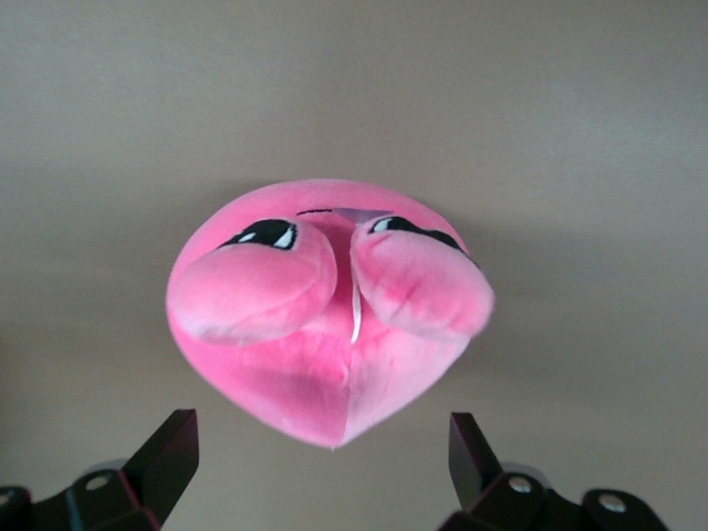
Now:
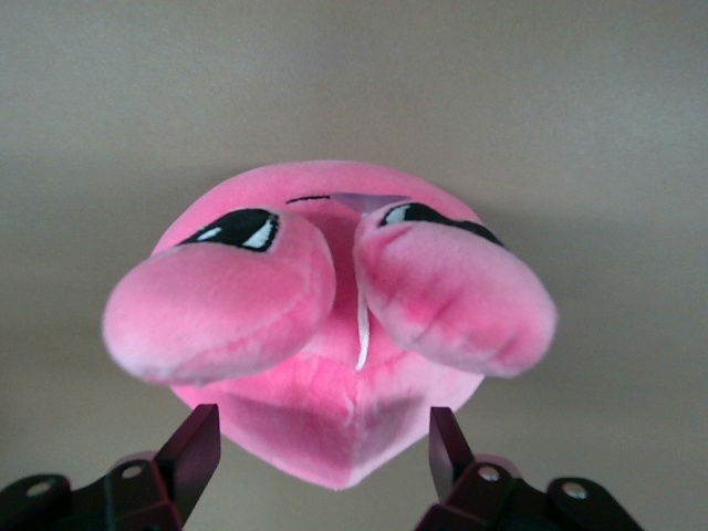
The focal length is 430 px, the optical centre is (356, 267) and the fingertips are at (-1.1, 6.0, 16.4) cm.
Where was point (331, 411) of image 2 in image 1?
[331, 376]
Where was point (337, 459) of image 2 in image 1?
[335, 416]
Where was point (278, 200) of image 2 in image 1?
[290, 212]
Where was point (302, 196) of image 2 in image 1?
[309, 209]
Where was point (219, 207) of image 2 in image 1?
[242, 217]
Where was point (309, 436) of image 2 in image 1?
[312, 398]
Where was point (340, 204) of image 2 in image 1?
[339, 216]
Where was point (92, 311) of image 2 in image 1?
[115, 305]
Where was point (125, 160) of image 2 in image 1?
[150, 174]
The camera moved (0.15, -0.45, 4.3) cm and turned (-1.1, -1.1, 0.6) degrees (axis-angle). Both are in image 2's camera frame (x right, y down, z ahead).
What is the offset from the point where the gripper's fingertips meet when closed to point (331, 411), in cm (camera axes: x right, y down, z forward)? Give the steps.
Same point in image 1: (331, 376)
Lens distortion: small
With the camera's turn undone = (331, 376) rotated by (1.1, 1.1, -0.6) degrees = (340, 367)
Disparity in y = 367 − 411 = -44 px
Pixels from centre = 367 − 267 = 100 px
Depth = (focal length × move down − pixels from centre × move ahead) ÷ disparity = (430 × (-0.45) − 100 × 4.3) ÷ (-44) = (-193.5 − 430) ÷ (-44) = -623.5 ÷ (-44) = 14.2 cm
Right of the camera = (x − centre x) × depth ÷ focal length = (331 − 356) × 14.2 ÷ 430 = -0.8 cm
Down from the camera = (y − centre y) × depth ÷ focal length = (411 − 267) × 14.2 ÷ 430 = 4.8 cm
From the fingertips = (right, down, depth) − fingertips = (-0.8, 4.8, 14.2) − (-1.1, 6.0, 16.4) = (0.3, -1.2, -2.2) cm
If I closed now, would that point be between the fingertips? maybe
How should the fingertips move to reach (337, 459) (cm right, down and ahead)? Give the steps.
Same point in image 1: (335, 416)
Lens distortion: small
With the camera's turn undone = (335, 416) rotated by (1.1, 1.1, -0.6) degrees = (345, 407)
Disparity in y = 407 − 459 = -52 px
Pixels from centre = 407 − 267 = 140 px
Depth = (focal length × move down − pixels from centre × move ahead) ÷ disparity = (430 × (-0.45) − 140 × 4.3) ÷ (-52) = (-193.5 − 602) ÷ (-52) = -795.5 ÷ (-52) = 15.3 cm
Right of the camera = (x − centre x) × depth ÷ focal length = (337 − 356) × 15.3 ÷ 430 = -0.7 cm
Down from the camera = (y − centre y) × depth ÷ focal length = (459 − 267) × 15.3 ÷ 430 = 6.8 cm
From the fingertips = (right, down, depth) − fingertips = (-0.7, 6.8, 15.3) − (-1.1, 6.0, 16.4) = (0.4, 0.8, -1.1) cm
If I closed now, would that point be between the fingertips? yes
